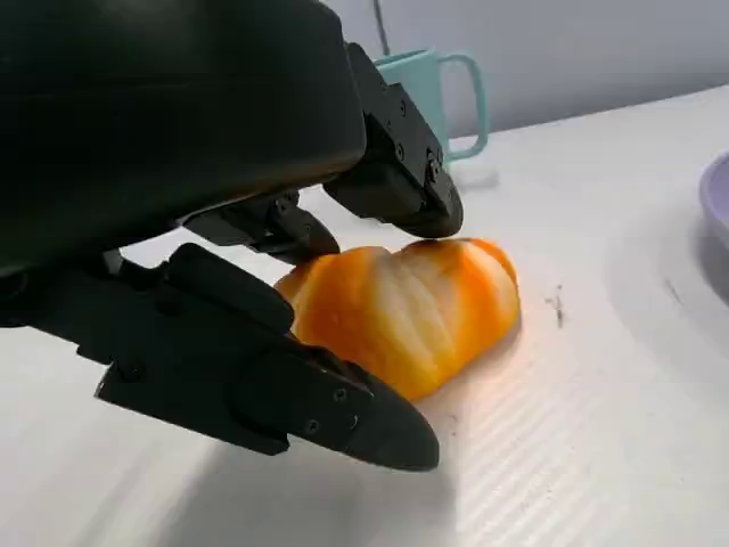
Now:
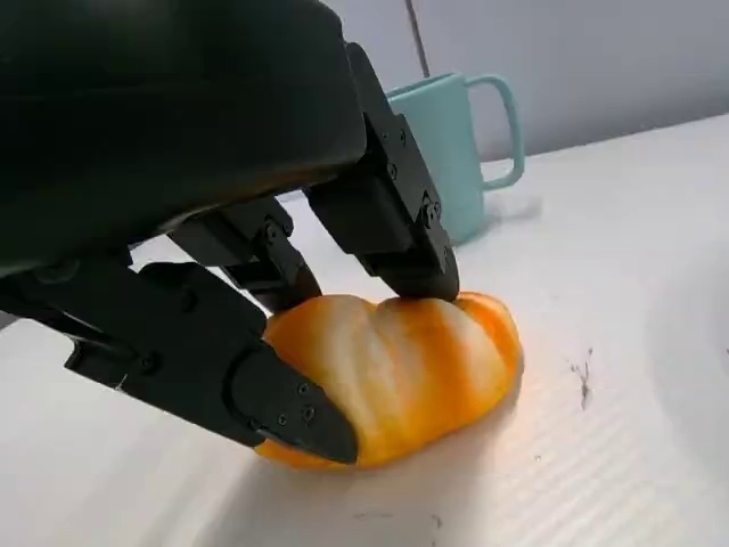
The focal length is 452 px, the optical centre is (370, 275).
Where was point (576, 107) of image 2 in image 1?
[521, 90]
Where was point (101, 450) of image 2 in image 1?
[101, 407]
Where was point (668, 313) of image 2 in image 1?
[617, 255]
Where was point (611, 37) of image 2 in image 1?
[552, 27]
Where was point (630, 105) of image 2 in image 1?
[567, 90]
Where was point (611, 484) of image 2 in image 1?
[590, 378]
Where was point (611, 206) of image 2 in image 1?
[559, 175]
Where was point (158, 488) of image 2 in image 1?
[176, 430]
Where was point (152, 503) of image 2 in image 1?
[172, 442]
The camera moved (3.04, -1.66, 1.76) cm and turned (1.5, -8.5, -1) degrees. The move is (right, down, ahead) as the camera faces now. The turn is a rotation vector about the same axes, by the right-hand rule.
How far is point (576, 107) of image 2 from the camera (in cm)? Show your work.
Same point in image 1: (521, 90)
Lens distortion: small
Corrected for the turn = (521, 90) rotated by (-1.5, 8.5, 1) degrees = (601, 96)
Shift in x = 601 − 576 = 25 px
Pixels from centre = 601 − 370 = 231 px
Depth = (focal length × move right − pixels from centre × move ahead) ÷ shift = (452 × 3.04 − 231 × 1.76) ÷ 25 = (1374.08 − 406.56) ÷ 25 = 967.52 ÷ 25 = 38.7 cm
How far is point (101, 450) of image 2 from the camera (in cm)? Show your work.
Same point in image 1: (101, 407)
Lens distortion: small
Corrected for the turn = (101, 407) rotated by (-1.5, 8.5, 1) degrees = (181, 406)
Shift in x = 181 − 101 = 80 px
Pixels from centre = 181 − 370 = -189 px
Depth = (focal length × move right − pixels from centre × move ahead) ÷ shift = (452 × 3.04 − (-189) × 1.76) ÷ 80 = (1374.08 − (-332.64)) ÷ 80 = 1706.72 ÷ 80 = 21.3 cm
